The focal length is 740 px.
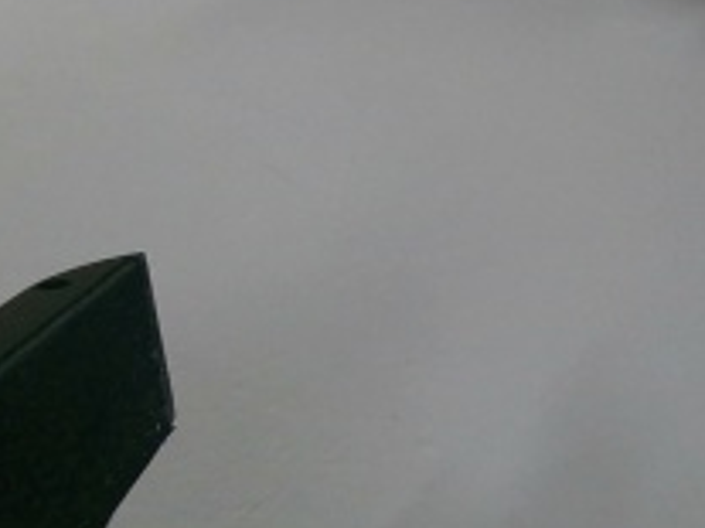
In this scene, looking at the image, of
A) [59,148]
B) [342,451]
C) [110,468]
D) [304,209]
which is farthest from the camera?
[59,148]

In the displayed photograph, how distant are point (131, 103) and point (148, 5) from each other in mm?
62

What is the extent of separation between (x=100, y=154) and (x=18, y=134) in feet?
0.089

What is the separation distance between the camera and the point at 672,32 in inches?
10.87

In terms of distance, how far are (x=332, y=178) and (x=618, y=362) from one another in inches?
3.88

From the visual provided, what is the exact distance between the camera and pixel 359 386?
0.563 feet

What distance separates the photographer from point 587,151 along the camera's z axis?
22.8cm

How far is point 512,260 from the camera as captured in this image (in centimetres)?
19.7

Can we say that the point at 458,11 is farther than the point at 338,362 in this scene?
Yes

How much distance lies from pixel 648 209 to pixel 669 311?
0.131ft

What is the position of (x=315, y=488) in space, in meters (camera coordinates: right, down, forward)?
(-0.007, 0.047, 0.155)

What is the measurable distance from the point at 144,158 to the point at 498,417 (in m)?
0.132

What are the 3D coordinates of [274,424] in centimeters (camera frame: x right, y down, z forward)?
(-1.7, 3.5, 16.6)

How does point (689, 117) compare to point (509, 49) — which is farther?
point (509, 49)

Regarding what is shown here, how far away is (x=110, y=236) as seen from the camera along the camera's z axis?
20.9 cm

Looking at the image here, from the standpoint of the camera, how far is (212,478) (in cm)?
15.8

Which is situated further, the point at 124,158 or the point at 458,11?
the point at 458,11

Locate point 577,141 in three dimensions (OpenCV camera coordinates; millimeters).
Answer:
(73, -40, 232)

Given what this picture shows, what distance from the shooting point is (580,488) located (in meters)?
0.150

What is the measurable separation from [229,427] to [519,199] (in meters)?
0.104

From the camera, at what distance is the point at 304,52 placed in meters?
0.269

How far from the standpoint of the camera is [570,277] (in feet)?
0.629

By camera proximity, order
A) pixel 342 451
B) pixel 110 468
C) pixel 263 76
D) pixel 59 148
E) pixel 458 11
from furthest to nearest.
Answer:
pixel 458 11 > pixel 263 76 > pixel 59 148 > pixel 342 451 > pixel 110 468
